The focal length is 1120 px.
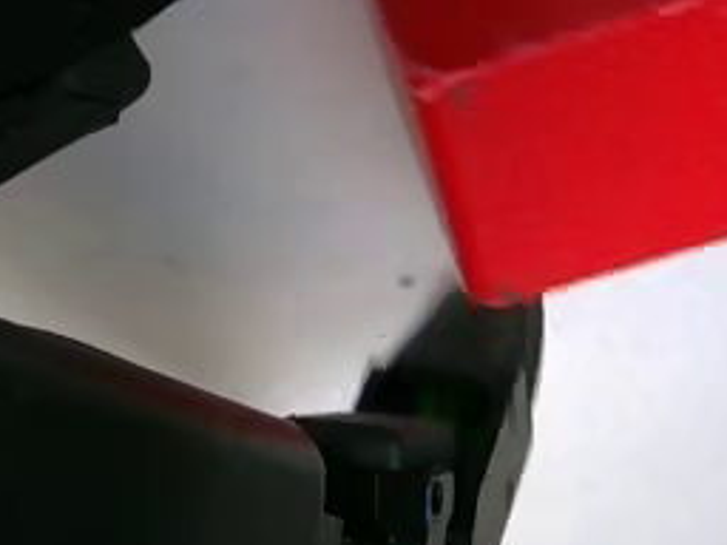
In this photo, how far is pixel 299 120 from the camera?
19.4 cm

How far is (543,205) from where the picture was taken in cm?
14.6

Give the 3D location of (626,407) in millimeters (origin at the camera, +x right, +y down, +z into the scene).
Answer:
(66, 34, 300)

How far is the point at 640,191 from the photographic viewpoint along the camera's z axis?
0.148 meters

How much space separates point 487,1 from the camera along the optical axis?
13.0 cm

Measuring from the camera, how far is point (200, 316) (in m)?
0.235

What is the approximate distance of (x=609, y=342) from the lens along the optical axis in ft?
0.894

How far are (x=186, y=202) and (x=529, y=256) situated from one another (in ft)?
0.247

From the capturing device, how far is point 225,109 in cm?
18.9

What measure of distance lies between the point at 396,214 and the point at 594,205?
76mm

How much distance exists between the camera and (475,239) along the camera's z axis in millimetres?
150

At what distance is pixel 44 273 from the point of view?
0.214m

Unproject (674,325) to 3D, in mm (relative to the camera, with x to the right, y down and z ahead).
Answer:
(71, 11, 272)

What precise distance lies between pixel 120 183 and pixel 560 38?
99 millimetres

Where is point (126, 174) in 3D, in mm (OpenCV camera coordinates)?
(-42, -17, 196)
